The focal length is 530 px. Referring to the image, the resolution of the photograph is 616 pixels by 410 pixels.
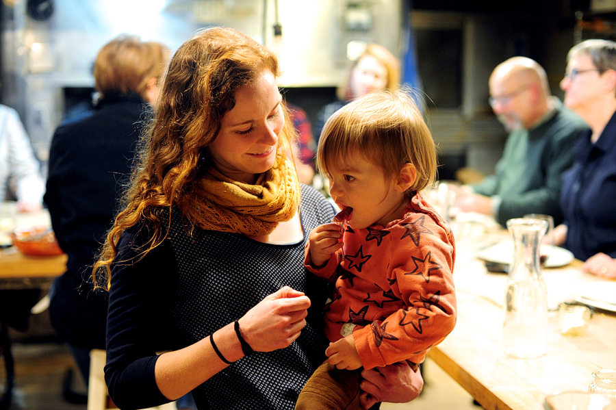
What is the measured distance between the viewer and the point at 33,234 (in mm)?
2312

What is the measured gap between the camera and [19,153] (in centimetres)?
343

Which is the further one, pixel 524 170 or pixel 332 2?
pixel 332 2

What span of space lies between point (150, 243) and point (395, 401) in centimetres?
55

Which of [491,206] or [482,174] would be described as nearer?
[491,206]

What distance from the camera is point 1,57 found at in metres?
4.43

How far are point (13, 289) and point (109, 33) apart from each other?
288 centimetres

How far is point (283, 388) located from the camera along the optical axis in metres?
1.05

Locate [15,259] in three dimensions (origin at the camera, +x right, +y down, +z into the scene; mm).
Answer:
(-1236, 228, 2236)

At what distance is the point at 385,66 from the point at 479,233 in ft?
5.28

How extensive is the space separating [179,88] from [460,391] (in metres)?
2.51

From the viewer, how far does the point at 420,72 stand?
22.3ft

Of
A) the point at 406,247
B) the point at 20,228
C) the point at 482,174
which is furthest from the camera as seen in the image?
the point at 482,174

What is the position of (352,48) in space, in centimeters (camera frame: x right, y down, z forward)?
(41, -147, 497)

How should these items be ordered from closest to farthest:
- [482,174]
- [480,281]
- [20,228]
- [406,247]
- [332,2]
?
[406,247] → [480,281] → [20,228] → [332,2] → [482,174]

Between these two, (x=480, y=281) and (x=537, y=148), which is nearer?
(x=480, y=281)

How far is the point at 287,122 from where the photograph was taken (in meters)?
1.28

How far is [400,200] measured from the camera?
105 cm

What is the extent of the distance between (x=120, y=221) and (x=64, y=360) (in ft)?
9.40

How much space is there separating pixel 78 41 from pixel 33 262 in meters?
2.95

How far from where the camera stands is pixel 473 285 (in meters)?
1.74

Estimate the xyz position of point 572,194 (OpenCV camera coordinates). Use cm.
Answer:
(128, -5, 255)

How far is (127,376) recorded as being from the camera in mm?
959
